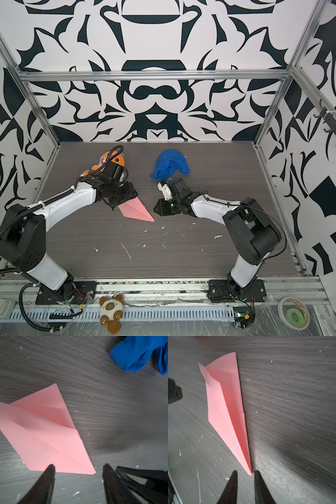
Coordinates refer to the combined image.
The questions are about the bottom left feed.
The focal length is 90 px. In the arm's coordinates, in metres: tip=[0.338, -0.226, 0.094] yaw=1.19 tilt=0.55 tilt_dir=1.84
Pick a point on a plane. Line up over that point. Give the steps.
Plane: at (42, 434)
Spot straight below the gripper: (56, 440)
Gap right in the image ~ -0.023 m
Gap up in the image ~ 0.014 m
Image right, in the arm's axes = (cos(yaw), sin(yaw)) = (cos(1.19), sin(1.19)) = (0.372, 0.928)
Image up, in the arm's axes = (-sin(yaw), cos(yaw)) = (-0.928, 0.372)
Move = gap right * image right + gap up * image up = -0.023 * (0.372, 0.928) + 0.014 * (-0.928, 0.372) = (-0.022, -0.016) m
New position = tip + move = (0.338, -0.226) + (-0.022, -0.016) = (0.316, -0.242) m
Distance to move = sqrt((-0.022)**2 + (-0.016)**2) = 0.027 m
Lined up already (within 0.02 m)? 0.027 >= 0.02, so no
